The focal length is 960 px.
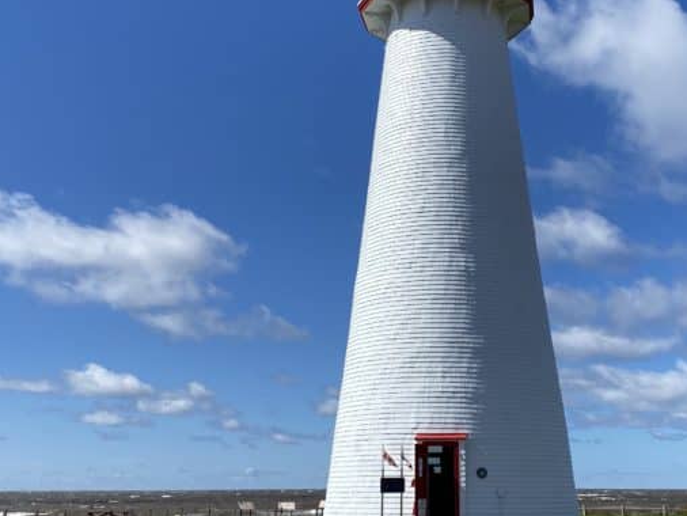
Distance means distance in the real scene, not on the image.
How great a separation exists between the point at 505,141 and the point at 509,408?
256 inches

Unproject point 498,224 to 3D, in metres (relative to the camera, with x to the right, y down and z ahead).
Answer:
(3.65, -0.79, 22.27)

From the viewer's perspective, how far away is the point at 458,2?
2345 cm

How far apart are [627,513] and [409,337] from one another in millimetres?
22954

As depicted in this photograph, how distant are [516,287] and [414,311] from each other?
2490 millimetres

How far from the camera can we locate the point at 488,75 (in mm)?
23491

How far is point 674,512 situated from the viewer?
4151cm

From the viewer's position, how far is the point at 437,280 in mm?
21627

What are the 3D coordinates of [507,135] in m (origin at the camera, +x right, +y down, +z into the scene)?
(4.03, -3.02, 23.34)

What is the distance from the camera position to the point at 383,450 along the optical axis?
21.2 meters

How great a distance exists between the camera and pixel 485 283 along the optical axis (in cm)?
2170

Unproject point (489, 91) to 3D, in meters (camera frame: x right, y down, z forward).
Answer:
(3.59, -4.08, 23.35)

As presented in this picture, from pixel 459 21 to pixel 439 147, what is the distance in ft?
11.2

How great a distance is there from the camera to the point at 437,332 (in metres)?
21.4

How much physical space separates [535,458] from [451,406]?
90.9 inches

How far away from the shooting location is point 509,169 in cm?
2304

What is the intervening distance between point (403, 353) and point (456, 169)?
448 cm

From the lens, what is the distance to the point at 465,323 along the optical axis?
70.0 ft
